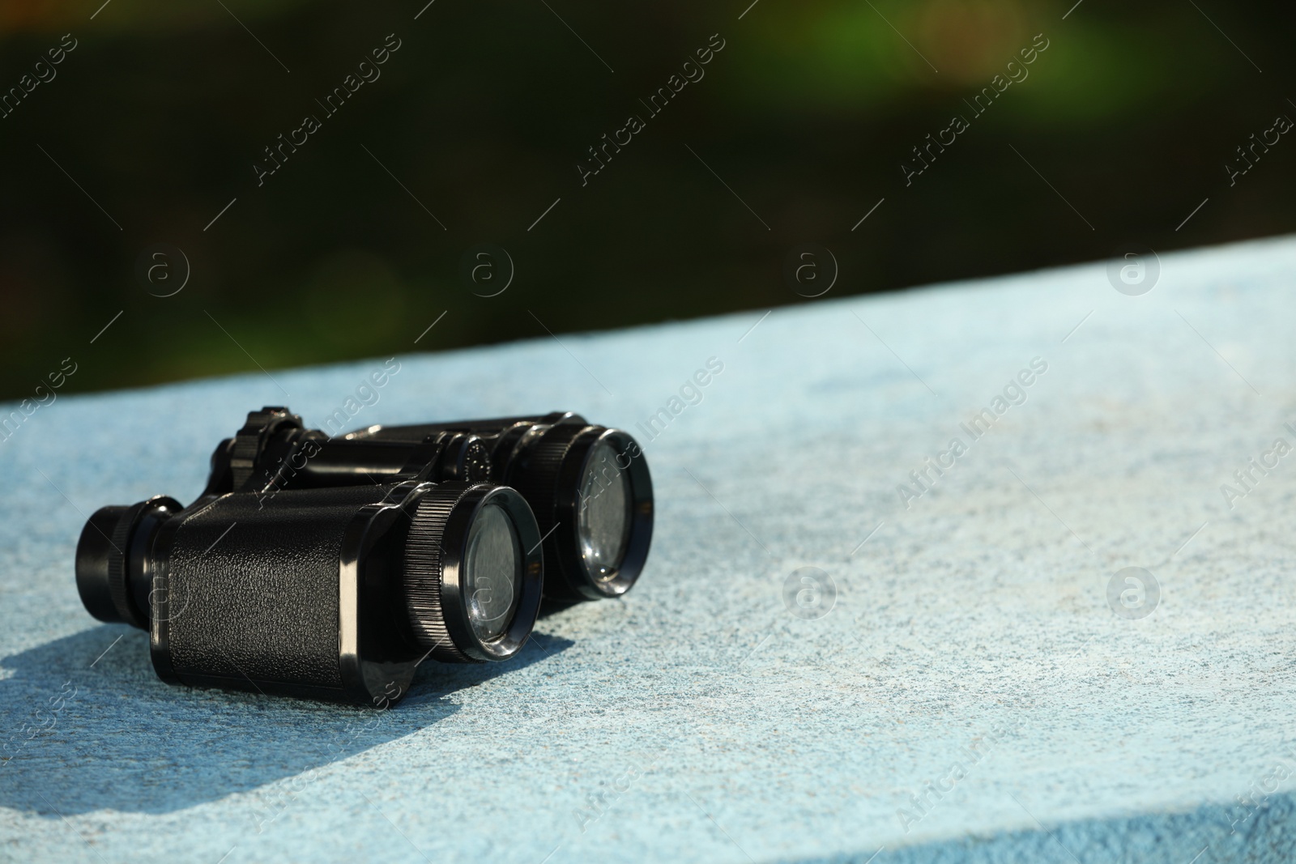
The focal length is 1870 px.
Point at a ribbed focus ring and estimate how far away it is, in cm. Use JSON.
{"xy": [429, 576], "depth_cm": 42.5}
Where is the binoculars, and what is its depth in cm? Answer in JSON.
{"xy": [368, 552], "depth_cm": 42.6}
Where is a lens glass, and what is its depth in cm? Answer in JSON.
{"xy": [492, 572], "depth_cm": 44.5}
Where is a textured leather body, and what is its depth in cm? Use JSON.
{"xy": [259, 589], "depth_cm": 43.5}
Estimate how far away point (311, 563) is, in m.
0.429
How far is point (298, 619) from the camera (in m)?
0.430
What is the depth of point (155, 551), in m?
0.449
